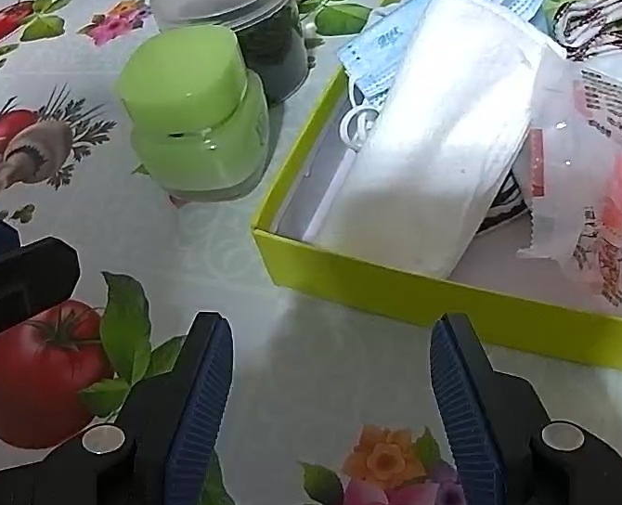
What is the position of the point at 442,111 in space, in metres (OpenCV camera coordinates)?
(0.042, -0.044, 0.173)

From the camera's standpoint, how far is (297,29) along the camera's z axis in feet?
0.868

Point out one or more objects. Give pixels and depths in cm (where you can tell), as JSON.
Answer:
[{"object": "crinkly clear plastic packet", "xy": [618, 158]}, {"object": "white padded fabric mask", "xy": [433, 139], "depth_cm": 17.6}, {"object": "shallow lime-green cardboard box", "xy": [479, 302]}, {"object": "counter", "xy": [349, 334], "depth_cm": 19.8}]

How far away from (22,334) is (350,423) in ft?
0.471

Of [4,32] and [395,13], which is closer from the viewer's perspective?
[395,13]

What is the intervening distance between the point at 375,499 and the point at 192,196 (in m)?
0.148

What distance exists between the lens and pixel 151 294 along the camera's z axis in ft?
0.733

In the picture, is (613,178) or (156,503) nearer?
(156,503)

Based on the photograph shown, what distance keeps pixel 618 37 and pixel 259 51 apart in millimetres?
160

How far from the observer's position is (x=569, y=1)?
0.202 m

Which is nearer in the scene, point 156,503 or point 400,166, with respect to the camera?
point 156,503

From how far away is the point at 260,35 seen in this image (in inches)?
9.51

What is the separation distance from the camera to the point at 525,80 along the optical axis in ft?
0.554

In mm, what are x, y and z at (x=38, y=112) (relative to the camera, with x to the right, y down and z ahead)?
(-170, -83, 318)

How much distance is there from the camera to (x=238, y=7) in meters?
0.230

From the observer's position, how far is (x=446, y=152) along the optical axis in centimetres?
17.6

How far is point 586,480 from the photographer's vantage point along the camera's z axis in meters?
0.068

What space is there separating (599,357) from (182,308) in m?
0.151
